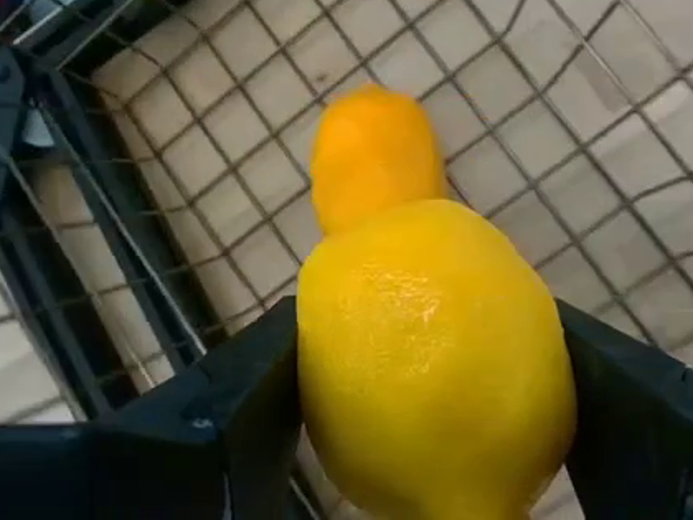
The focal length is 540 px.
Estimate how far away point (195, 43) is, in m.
0.244
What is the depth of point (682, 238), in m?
0.207
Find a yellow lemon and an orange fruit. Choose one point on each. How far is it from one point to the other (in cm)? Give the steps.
Yellow lemon: at (429, 359), depth ≈ 7.5 cm
Orange fruit: at (373, 159), depth ≈ 17.8 cm
Gap in the image plane ≈ 4.2 cm
Depth gap = 17.8 - 7.5 = 10.3 cm
Straight-line distance = √(gap in the image plane² + depth gap²) = √(4.2² + 10.3²) = 11.1 cm
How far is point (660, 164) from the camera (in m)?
0.208
